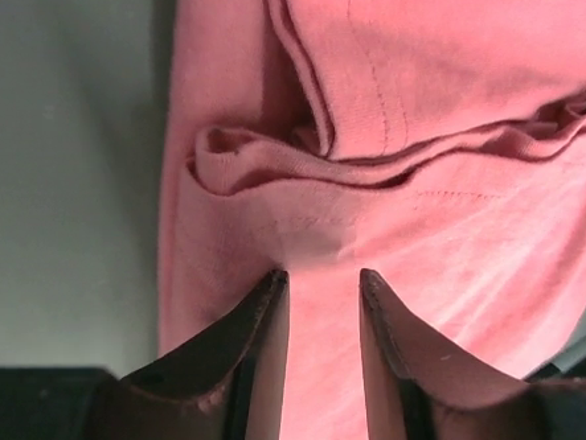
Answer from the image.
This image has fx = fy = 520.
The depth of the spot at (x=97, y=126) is 4 inches.
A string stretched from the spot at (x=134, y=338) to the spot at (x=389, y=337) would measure 3 inches.
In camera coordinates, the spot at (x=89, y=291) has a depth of 5 inches.
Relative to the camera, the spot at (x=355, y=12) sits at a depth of 4 inches.
